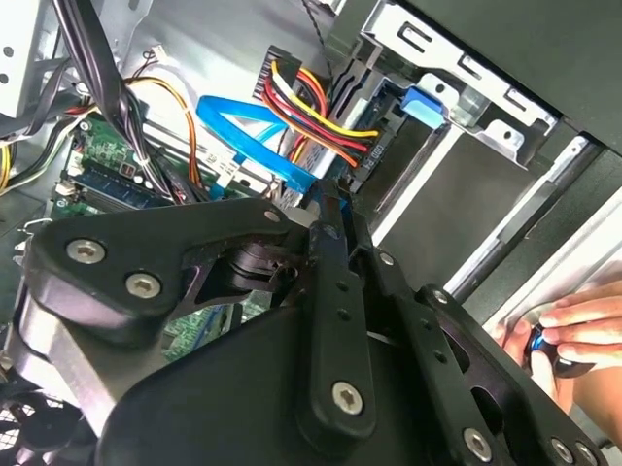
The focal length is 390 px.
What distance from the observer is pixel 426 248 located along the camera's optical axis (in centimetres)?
23.9

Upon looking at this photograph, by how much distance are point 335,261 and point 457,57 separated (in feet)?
0.28

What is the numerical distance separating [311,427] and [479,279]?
138 mm

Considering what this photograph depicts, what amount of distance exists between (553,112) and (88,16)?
0.19m

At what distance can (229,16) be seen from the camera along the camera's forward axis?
26.9cm

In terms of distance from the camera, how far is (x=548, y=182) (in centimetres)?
15.6

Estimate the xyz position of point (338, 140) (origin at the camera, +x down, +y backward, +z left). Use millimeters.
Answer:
(-37, -156, -12)

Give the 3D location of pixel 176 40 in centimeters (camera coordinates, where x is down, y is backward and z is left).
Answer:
(-13.7, -27.5, 9.5)

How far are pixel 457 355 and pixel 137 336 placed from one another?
82 millimetres

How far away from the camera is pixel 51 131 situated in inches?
11.27

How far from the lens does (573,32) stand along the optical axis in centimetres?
12.6

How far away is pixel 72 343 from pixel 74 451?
0.33 m

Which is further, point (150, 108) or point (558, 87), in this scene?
point (150, 108)

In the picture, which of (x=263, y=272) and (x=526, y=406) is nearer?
(x=526, y=406)

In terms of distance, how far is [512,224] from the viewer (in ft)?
0.55

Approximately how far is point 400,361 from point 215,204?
6.0cm

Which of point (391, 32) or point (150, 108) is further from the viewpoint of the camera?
point (150, 108)

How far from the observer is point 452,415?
68 mm

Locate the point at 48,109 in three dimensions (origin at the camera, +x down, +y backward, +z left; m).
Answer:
(-0.068, -0.211, 0.144)

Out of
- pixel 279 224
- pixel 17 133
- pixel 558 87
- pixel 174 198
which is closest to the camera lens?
pixel 279 224

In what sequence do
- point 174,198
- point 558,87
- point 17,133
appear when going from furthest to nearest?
point 174,198, point 17,133, point 558,87

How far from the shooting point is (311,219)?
4.96 inches

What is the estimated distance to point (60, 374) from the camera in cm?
6.8
